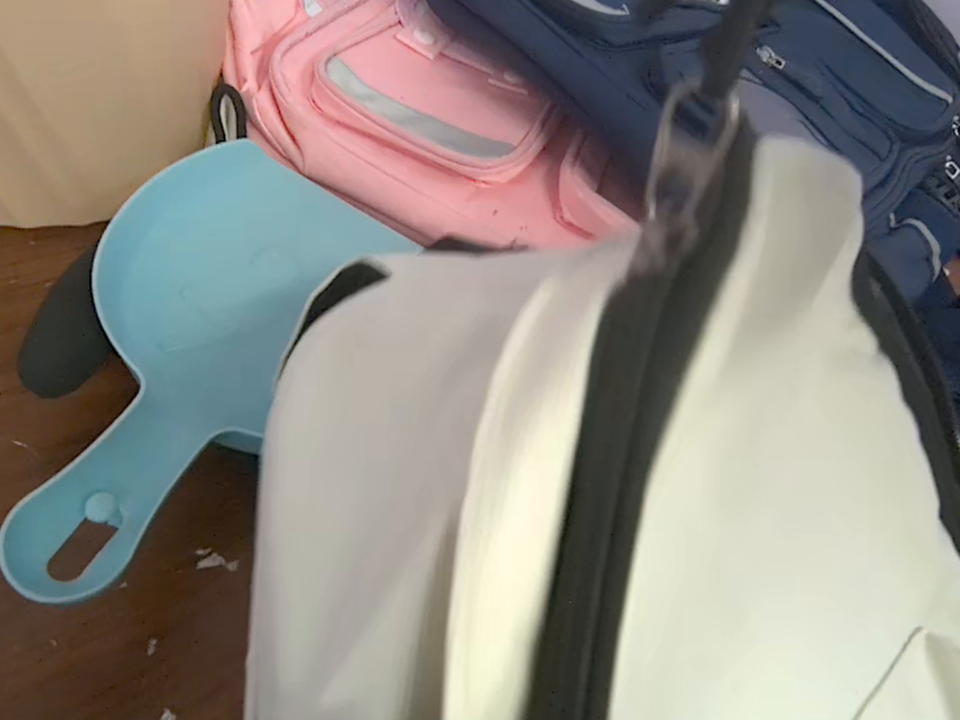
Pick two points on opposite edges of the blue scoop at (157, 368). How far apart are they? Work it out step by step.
Real size ≈ 18.2 cm
Opposite edges: (2, 568), (305, 179)
Size in the image = √((305 − 2)² + (568 − 179)²) = 493 px
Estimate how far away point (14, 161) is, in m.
0.326
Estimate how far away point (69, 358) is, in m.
0.301
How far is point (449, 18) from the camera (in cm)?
42.7
